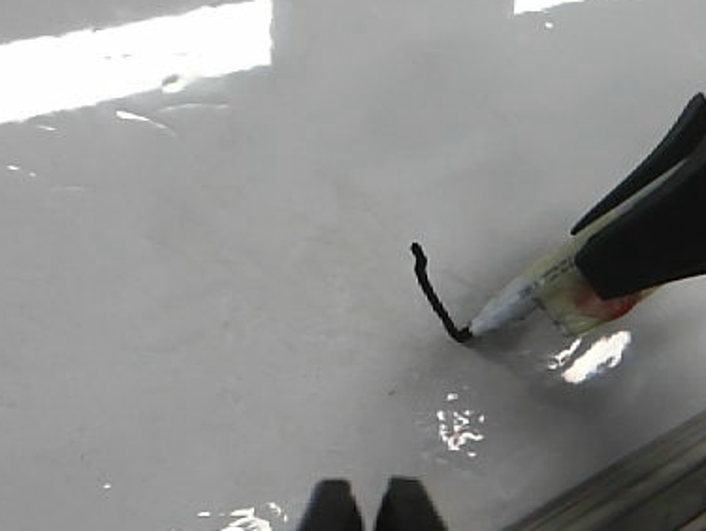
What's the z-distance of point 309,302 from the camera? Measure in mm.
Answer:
355
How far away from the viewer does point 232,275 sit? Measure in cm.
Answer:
34.3
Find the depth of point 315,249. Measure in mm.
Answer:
363
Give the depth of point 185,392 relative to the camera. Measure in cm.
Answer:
32.2
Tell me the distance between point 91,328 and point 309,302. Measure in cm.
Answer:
8.3
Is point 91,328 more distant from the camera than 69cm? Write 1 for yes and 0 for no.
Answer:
0
